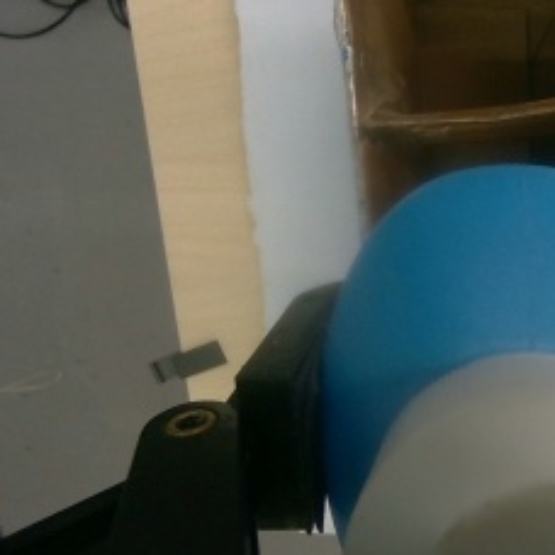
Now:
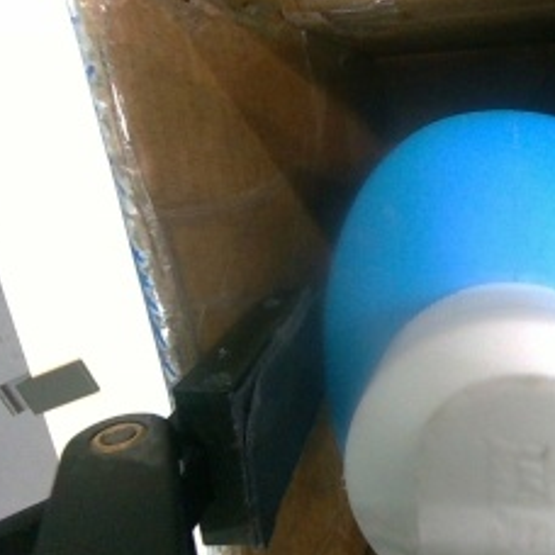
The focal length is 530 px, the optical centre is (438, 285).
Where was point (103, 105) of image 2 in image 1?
[357, 183]
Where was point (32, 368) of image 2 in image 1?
[183, 346]
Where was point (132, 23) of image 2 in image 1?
[365, 156]
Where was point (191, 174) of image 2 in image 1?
[374, 206]
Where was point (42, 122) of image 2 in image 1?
[214, 182]
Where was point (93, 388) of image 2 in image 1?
[222, 360]
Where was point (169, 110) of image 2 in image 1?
[371, 184]
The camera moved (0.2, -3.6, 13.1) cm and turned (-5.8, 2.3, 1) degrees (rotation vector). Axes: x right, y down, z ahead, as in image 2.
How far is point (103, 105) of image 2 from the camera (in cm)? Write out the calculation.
In image 1: (357, 183)
Lens distortion: small
Corrected for the turn = (357, 183) rotated by (5.8, -2.3, -1) degrees = (330, 127)
Disparity in x = 330 − 103 = 227 px
Pixels from centre = 330 − 438 = -108 px
Depth = (focal length × move right − pixels from centre × move ahead) / disparity = (530 × 0.2 − (-108) × 13.1) / 227 = (106 − (-1414.8)) / 227 = 1520.8 / 227 = 6.7 cm
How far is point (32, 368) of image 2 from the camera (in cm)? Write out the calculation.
In image 1: (183, 346)
Lens distortion: small
Corrected for the turn = (183, 346) rotated by (5.8, -2.3, -1) degrees = (159, 297)
Disparity in x = 159 − 32 = 127 px
Pixels from centre = 159 − 438 = -279 px
Depth = (focal length × move right − pixels from centre × move ahead) / disparity = (530 × 0.2 − (-279) × 13.1) / 127 = (106 − (-3654.9)) / 127 = 3760.9 / 127 = 29.6 cm
